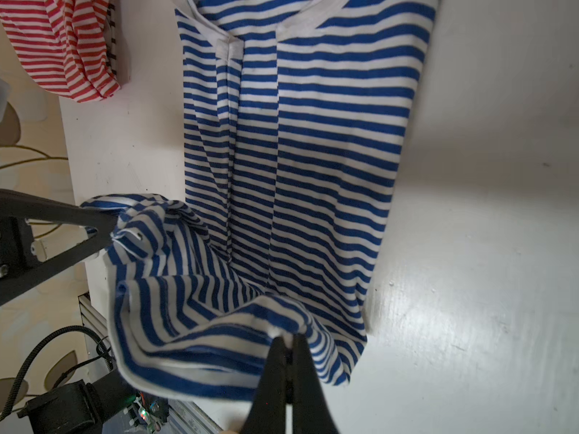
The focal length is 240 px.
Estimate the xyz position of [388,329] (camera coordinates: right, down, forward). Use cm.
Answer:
(6.9, 7.3, 17.1)

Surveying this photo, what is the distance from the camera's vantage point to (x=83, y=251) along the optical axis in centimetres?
19.3

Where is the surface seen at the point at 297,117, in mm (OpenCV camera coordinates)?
(6, -67, 173)

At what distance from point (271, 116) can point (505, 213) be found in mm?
156

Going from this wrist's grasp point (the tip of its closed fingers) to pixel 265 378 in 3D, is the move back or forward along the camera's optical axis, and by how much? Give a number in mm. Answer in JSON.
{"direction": "back", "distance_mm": 26}

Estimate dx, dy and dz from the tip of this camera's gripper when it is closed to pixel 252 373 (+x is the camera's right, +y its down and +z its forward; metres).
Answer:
(-0.013, 0.014, 0.009)

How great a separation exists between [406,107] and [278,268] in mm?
144

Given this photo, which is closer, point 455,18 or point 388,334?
point 455,18

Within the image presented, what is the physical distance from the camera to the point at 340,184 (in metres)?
0.166

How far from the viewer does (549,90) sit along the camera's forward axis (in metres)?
0.110

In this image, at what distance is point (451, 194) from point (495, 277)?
4.8 centimetres

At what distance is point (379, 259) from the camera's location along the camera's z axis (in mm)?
166

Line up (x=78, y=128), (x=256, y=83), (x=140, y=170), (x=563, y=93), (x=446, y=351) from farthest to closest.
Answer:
(x=78, y=128) > (x=140, y=170) > (x=256, y=83) > (x=446, y=351) > (x=563, y=93)

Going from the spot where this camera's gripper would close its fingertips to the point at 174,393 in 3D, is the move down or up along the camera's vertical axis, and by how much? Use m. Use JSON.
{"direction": "down", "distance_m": 0.022}

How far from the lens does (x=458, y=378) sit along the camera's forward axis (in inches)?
6.00

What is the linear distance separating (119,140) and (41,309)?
0.529m

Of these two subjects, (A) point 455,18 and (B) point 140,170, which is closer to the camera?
(A) point 455,18

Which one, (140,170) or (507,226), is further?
(140,170)

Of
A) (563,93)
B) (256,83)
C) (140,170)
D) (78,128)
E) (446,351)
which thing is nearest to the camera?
(563,93)

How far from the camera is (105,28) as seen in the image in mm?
311

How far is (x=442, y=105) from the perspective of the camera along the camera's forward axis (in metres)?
0.132

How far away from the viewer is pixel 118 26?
0.300 m

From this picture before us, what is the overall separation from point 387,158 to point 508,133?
0.183 ft

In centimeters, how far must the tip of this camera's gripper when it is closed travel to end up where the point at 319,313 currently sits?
10.7

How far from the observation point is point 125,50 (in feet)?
0.976

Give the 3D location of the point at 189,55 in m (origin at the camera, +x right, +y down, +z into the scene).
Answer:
(-0.090, -0.136, 0.212)

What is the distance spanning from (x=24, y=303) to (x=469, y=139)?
0.858 meters
